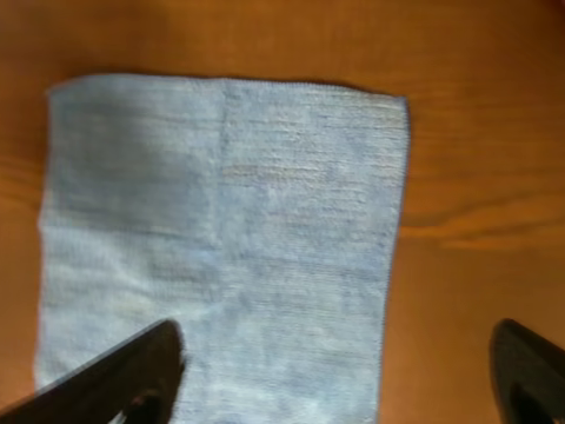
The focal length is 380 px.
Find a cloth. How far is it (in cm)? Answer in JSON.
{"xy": [219, 219], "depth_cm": 32.2}
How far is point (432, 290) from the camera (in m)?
0.314
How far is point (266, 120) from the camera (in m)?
0.317
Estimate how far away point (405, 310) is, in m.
0.316
